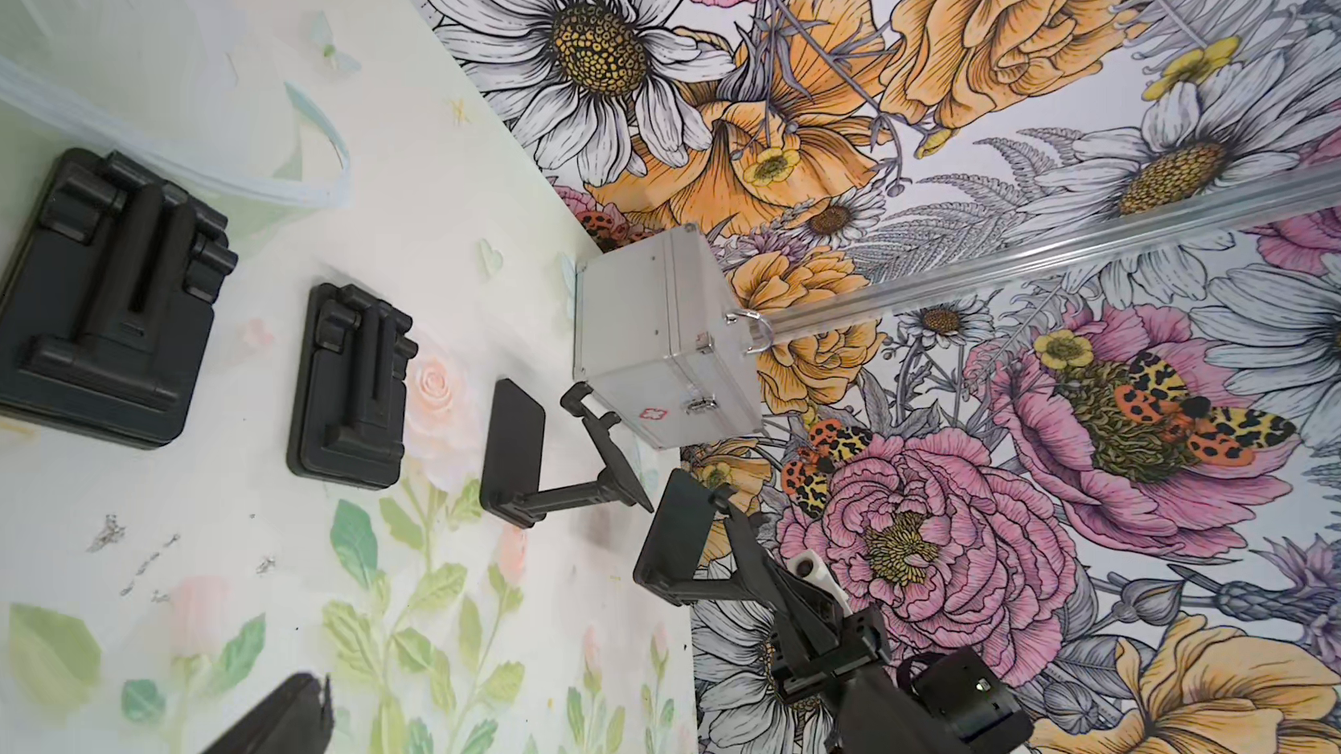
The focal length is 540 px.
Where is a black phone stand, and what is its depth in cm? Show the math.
Pixel: (95, 332)
Opposite edges: (60, 427), (167, 181)
Apparent size = √((167 − 60)² + (427 − 181)²) = 268 px
Real size ≈ 11.0 cm
Distance from the camera = focal length × real size ÷ apparent size = 540 × 11.0 ÷ 268 = 22.2 cm
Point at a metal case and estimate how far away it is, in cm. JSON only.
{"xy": [668, 349], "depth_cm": 57.7}
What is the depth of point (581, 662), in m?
0.53
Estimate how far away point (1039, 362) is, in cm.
77.6
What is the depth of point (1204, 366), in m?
0.69
